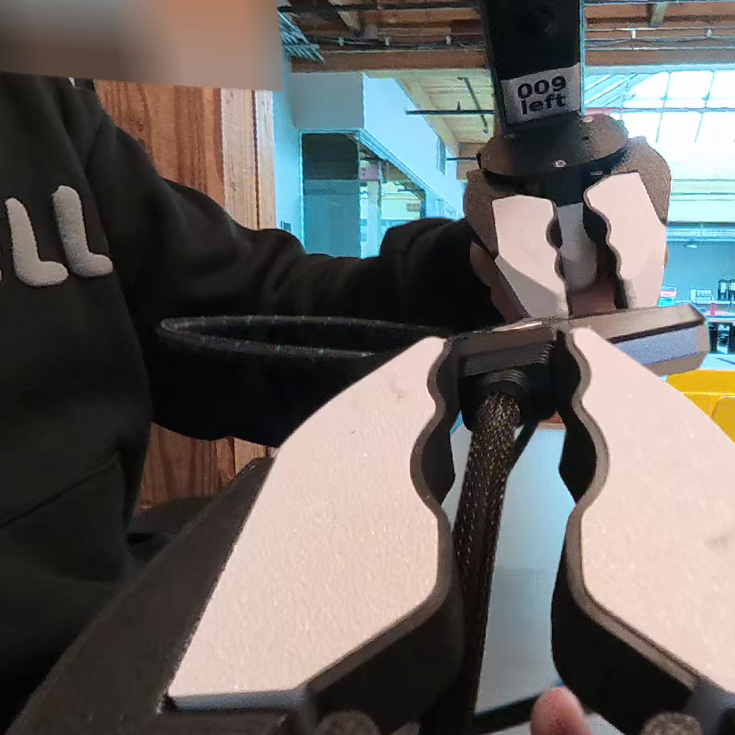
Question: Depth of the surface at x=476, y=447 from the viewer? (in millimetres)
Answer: 116 mm

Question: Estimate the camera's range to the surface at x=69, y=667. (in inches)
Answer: 2.9 in

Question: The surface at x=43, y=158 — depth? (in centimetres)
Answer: 39.9 cm

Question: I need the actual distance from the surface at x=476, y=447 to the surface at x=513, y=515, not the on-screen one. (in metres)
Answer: 0.389 m

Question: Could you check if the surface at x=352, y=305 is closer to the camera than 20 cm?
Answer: nope

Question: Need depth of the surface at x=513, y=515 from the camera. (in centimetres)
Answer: 47.8 cm

